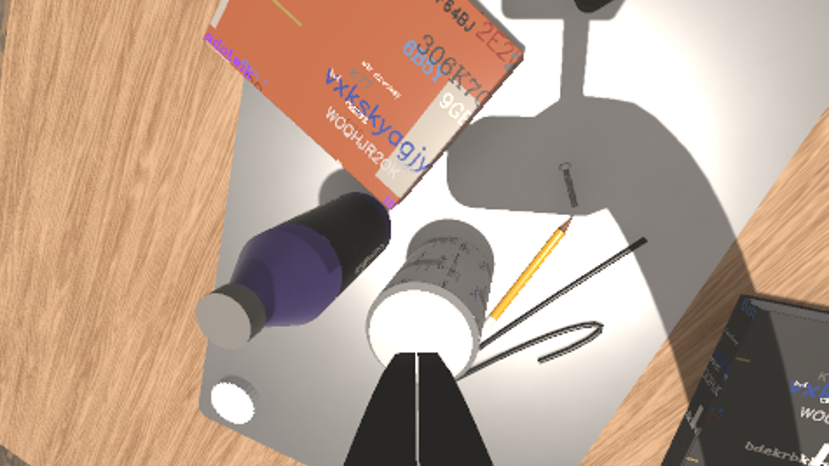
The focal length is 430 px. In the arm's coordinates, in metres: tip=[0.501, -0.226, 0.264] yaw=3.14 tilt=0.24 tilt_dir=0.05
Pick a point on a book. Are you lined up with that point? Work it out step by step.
Book: pixel (772, 426)
Going straight down, the gripper lands at: (470, 236)
Gap right in the image ≈ 0.229 m
Gap up in the image ≈ -0.127 m
Image right, in the arm's axes = (cos(yaw), sin(yaw)) = (cos(3.14), sin(3.14)) = (-1.000, 0.002)
Image up, in the arm's axes = (-sin(yaw), cos(yaw)) = (-0.002, -1.000)
Move = gap right × image right + gap up × image up = 0.229 × (-1.000, 0.002) + (-0.127) × (-0.002, -1.000) = (-0.229, 0.127) m
New position = tip + move = (0.501, -0.226) + (-0.229, 0.127) = (0.272, -0.099) m
Length of the move = √((-0.229)² + 0.127²) = 0.262 m
Lined up (within 0.02 m)? 0.262 ≥ 0.02, so no
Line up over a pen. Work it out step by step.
Pen: pixel (527, 273)
Going straight down, the gripper lands at: (470, 236)
Gap right in the image ≈ 0.047 m
Gap up in the image ≈ -0.026 m
Image right, in the arm's axes = (cos(yaw), sin(yaw)) = (cos(3.14), sin(3.14)) = (-1.000, 0.002)
Image up, in the arm's axes = (-sin(yaw), cos(yaw)) = (-0.002, -1.000)
Move = gap right × image right + gap up × image up = 0.047 × (-1.000, 0.002) + (-0.026) × (-0.002, -1.000) = (-0.047, 0.026) m
New position = tip + move = (0.501, -0.226) + (-0.047, 0.026) = (0.454, -0.200) m
Length of the move = √((-0.047)² + 0.026²) = 0.054 m
Lined up already (within 0.02 m)? 0.054 ≥ 0.02, so no
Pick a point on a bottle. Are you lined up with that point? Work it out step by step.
Bottle: pixel (295, 269)
Going straight down, the gripper lands at: (470, 236)
Gap right in the image ≈ -0.079 m
Gap up in the image ≈ 0.016 m (as if seen from straight overhead; perspective puts the point's pixel below the landing spot)
Image right, in the arm's axes = (cos(yaw), sin(yaw)) = (cos(3.14), sin(3.14)) = (-1.000, 0.002)
Image up, in the arm's axes = (-sin(yaw), cos(yaw)) = (-0.002, -1.000)
Move = gap right × image right + gap up × image up = -0.079 × (-1.000, 0.002) + 0.016 × (-0.002, -1.000) = (0.079, -0.016) m
New position = tip + move = (0.501, -0.226) + (0.079, -0.016) = (0.580, -0.242) m
Length of the move = √(0.079² + (-0.016)²) = 0.081 m
Lined up (within 0.02 m)? 0.081 ≥ 0.02, so no
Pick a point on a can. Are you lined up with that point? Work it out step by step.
Can: pixel (433, 306)
Going straight down, the gripper lands at: (470, 236)
Gap right in the image ≈ -0.009 m
Gap up in the image ≈ -0.014 m
Image right, in the arm's axes = (cos(yaw), sin(yaw)) = (cos(3.14), sin(3.14)) = (-1.000, 0.002)
Image up, in the arm's axes = (-sin(yaw), cos(yaw)) = (-0.002, -1.000)
Move = gap right × image right + gap up × image up = -0.009 × (-1.000, 0.002) + (-0.014) × (-0.002, -1.000) = (0.009, 0.014) m
New position = tip + move = (0.501, -0.226) + (0.009, 0.014) = (0.510, -0.212) m
Length of the move = √(0.009² + 0.014²) = 0.017 m
Lined up (within 0.02 m)? 0.017 < 0.02, so yes
